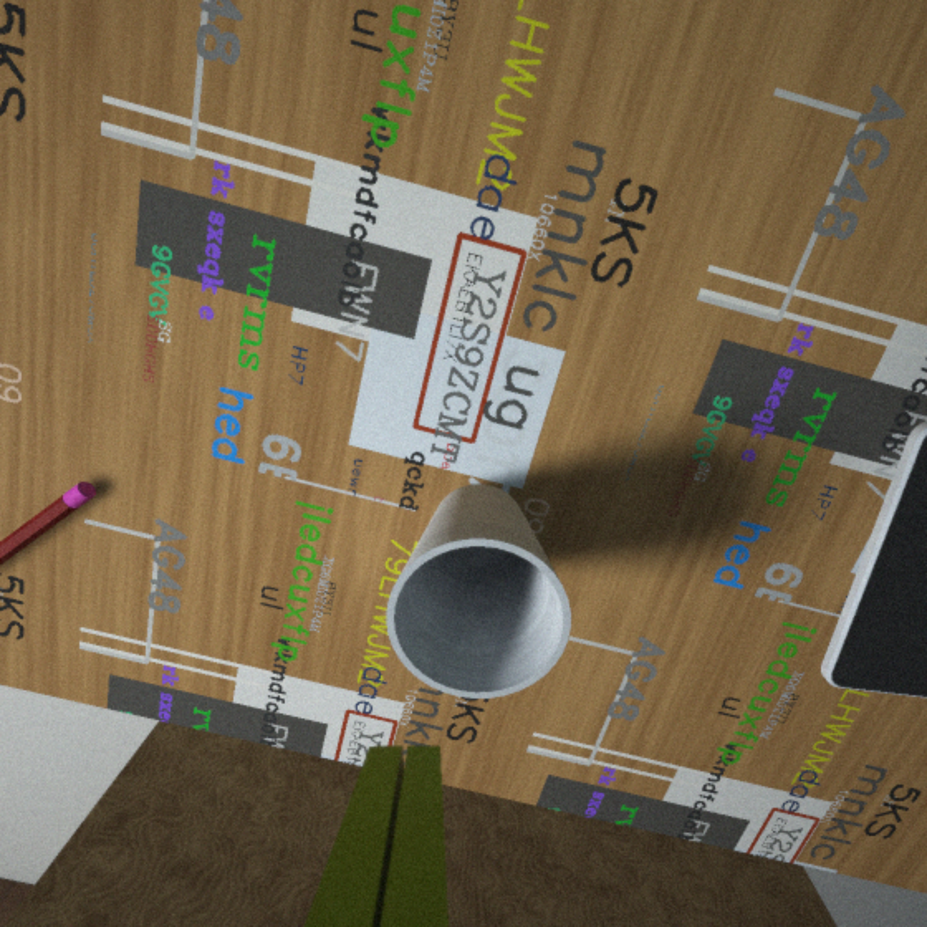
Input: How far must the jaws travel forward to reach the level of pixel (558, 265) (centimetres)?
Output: 18.2 cm
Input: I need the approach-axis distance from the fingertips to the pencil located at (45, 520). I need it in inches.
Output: 7.3 in
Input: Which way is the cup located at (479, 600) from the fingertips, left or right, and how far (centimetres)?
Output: Right by 2.0 cm
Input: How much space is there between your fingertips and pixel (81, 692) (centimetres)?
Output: 33.3 cm
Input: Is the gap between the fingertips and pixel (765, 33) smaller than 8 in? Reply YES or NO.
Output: NO
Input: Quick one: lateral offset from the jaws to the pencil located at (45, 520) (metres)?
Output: Left by 0.211 m
